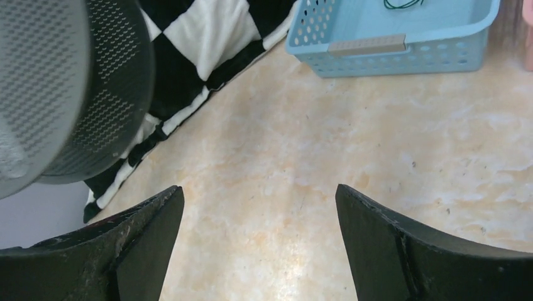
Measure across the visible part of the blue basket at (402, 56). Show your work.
Actual size ~ 20.4 cm
Edges: (286, 38), (487, 38)
Size in the image = 487 - 286 = 201 px
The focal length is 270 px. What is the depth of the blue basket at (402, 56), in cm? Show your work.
Distance = focal length * actual size / size in the image = 270 * 20.4 / 201 = 27.4 cm
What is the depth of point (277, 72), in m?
0.460
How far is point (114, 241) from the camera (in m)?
0.079
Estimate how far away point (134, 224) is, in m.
0.092
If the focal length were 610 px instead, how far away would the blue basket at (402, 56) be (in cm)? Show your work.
Distance = focal length * actual size / size in the image = 610 * 20.4 / 201 = 61.9 cm
